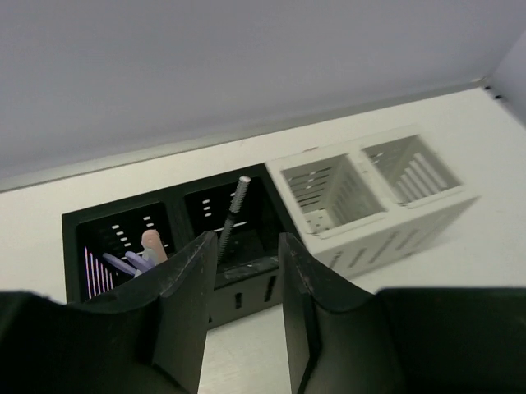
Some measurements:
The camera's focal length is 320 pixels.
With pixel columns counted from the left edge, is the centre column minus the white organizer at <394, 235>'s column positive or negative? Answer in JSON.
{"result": "negative"}
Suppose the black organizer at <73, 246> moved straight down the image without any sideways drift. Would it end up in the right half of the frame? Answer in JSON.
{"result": "no"}
